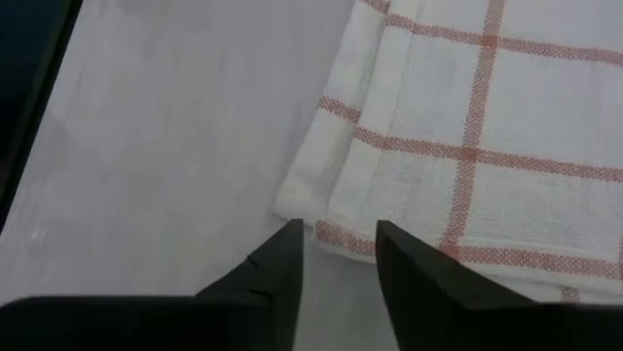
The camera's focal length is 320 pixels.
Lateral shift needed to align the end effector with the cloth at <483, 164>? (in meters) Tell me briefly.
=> To be in line with the cloth at <483, 164>, the fingertips should slide 0.063 m right.
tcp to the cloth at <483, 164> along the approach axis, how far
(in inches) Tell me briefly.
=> The along-axis distance from the fingertips to the cloth at <483, 164> works out to 1.3 in.
